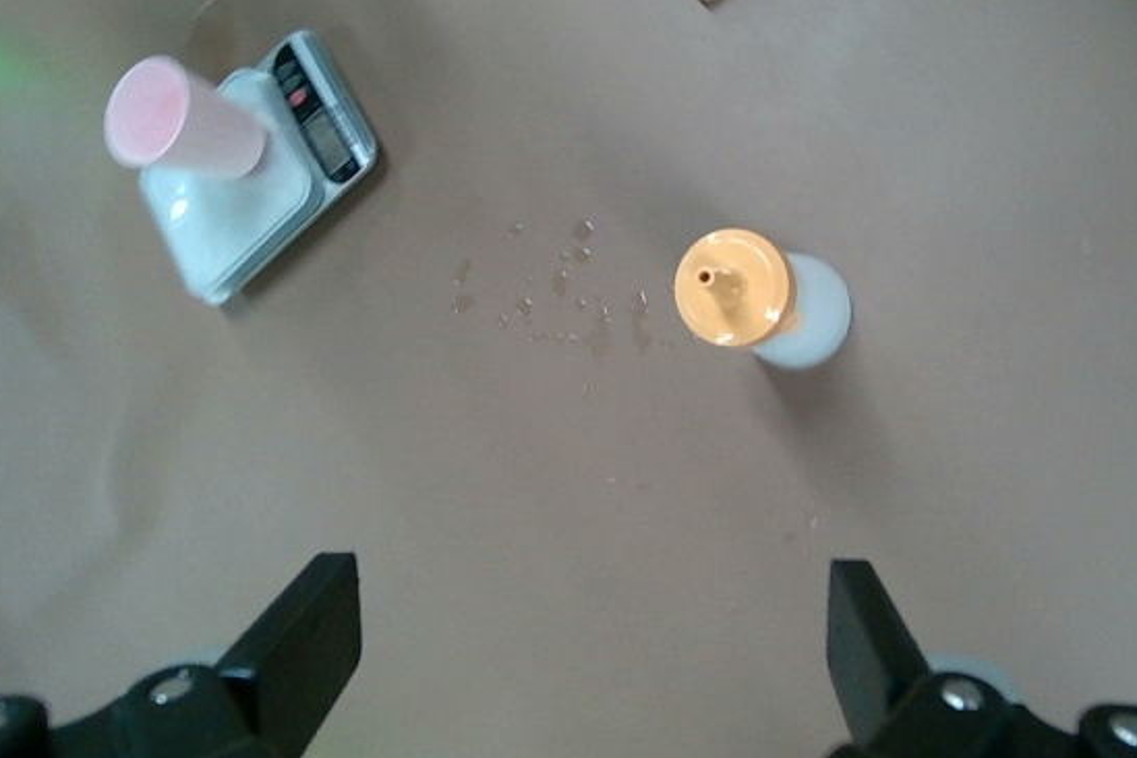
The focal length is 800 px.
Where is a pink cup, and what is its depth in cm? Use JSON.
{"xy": [166, 114], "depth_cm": 55.6}
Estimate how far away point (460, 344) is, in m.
0.593
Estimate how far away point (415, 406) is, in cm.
60.0
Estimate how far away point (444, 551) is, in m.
0.578
